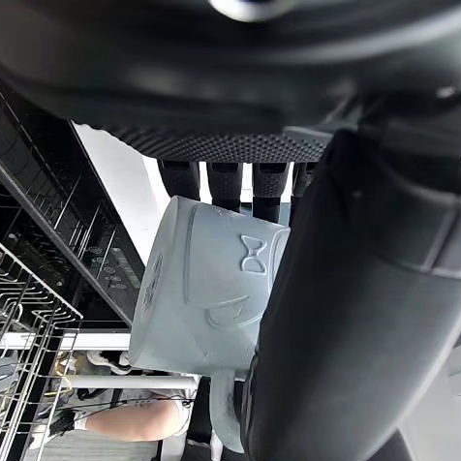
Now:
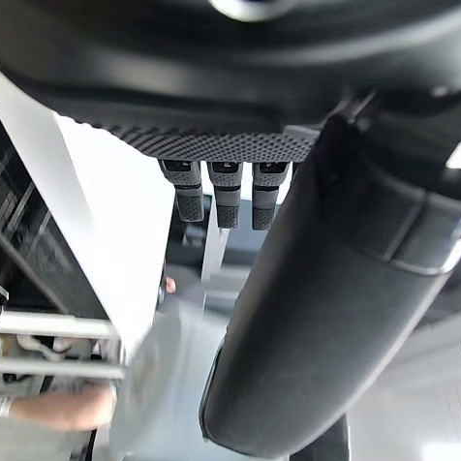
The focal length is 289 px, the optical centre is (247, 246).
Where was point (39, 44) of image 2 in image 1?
on the gripper
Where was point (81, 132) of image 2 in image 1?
hidden
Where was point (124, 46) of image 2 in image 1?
on the gripper
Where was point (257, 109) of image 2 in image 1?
on the gripper
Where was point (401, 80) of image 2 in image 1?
on the gripper
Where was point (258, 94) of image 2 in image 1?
on the gripper
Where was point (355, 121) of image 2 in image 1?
on the gripper
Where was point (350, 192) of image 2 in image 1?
on the gripper
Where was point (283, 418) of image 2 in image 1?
on the gripper
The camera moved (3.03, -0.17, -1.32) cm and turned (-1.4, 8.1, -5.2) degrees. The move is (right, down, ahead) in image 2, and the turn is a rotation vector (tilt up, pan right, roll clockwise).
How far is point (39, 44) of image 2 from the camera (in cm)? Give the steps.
In image 1: it moves with the camera, so can't triangulate
Estimated depth ≈ 4.3 cm
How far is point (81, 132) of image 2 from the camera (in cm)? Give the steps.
In image 1: hidden, so can't triangulate
Estimated depth ≈ 23.9 cm
